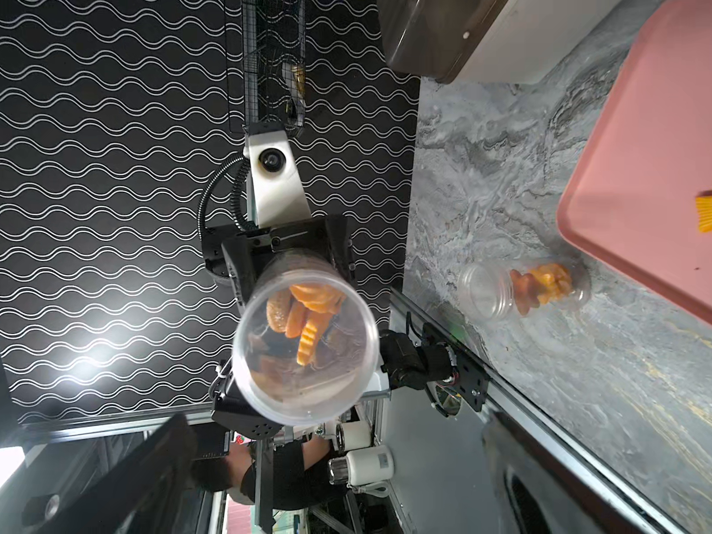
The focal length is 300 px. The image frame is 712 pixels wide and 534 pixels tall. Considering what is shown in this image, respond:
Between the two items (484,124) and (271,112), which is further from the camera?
(271,112)

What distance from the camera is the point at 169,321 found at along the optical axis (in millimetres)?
703

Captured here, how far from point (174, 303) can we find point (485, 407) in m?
0.69

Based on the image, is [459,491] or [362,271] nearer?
[459,491]

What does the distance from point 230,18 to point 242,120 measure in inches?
7.47

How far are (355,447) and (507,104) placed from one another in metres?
1.03

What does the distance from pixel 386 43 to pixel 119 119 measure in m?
0.59

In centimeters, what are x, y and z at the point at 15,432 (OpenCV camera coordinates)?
(-77.2, 35.1, 63.9)

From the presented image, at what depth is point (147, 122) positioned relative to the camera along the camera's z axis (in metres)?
0.60

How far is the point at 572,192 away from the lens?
14.16 inches

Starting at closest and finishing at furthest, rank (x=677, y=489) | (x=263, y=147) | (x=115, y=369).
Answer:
1. (x=263, y=147)
2. (x=677, y=489)
3. (x=115, y=369)

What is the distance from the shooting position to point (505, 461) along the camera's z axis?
9.3cm

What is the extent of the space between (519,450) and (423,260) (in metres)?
0.64

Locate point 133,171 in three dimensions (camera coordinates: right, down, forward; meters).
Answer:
(-0.481, -0.192, 0.614)

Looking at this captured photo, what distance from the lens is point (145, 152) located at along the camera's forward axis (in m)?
0.61

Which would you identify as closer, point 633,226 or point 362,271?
point 633,226

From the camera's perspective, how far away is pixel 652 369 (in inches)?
11.83

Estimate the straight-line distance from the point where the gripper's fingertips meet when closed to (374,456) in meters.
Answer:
0.92

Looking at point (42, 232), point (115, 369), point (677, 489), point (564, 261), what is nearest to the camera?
point (677, 489)

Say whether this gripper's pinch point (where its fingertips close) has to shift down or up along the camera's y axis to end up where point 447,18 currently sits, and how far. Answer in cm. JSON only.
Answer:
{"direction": "up", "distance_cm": 27.4}

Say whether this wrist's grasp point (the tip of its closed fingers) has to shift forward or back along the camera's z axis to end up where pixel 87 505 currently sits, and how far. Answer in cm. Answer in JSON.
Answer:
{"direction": "back", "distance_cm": 3.7}

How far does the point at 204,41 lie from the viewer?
60.9 centimetres

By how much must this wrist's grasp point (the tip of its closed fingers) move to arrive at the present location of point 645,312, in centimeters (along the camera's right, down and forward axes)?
(28.2, -0.8, 20.7)

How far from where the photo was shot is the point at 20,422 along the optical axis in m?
0.66

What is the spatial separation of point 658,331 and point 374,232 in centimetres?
59.7

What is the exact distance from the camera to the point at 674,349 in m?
0.28

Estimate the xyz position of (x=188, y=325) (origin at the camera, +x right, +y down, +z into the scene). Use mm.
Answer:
(-416, 134, 719)
